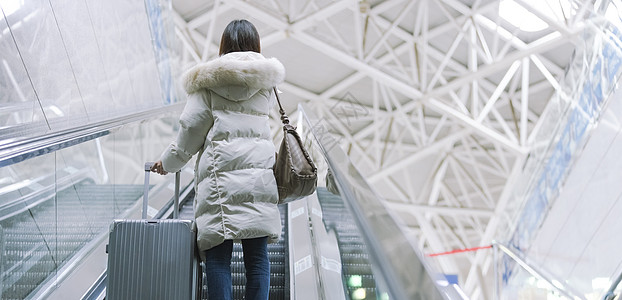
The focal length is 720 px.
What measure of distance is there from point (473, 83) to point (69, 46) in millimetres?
13610

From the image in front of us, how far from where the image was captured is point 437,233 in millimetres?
28734

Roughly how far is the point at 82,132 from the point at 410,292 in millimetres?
3166

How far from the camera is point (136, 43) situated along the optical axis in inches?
354

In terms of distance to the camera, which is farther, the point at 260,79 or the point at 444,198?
the point at 444,198

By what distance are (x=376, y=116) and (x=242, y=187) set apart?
18.2 m

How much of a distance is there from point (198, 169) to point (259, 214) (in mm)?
419

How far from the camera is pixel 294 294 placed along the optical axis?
14.5ft

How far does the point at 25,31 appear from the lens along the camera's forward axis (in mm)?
4527

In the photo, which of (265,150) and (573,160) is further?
(573,160)

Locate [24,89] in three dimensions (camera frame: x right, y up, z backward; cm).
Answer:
(-169, 36, -424)

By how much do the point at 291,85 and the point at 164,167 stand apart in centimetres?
1837

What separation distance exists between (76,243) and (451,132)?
19.9 m

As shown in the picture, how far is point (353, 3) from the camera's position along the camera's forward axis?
16172mm

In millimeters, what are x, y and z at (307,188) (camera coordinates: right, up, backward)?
(-18, -199, -3721)

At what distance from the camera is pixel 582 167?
26.8 ft

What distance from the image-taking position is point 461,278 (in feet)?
89.9

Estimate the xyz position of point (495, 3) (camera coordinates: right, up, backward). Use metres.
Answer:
(4.39, 3.48, -17.11)

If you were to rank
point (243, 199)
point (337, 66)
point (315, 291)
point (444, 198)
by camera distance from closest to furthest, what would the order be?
point (243, 199) < point (315, 291) < point (337, 66) < point (444, 198)

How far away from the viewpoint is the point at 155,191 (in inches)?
283

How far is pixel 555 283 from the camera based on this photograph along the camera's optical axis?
6.48 metres

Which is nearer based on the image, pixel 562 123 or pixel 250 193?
pixel 250 193

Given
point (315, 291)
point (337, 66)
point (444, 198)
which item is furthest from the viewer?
point (444, 198)
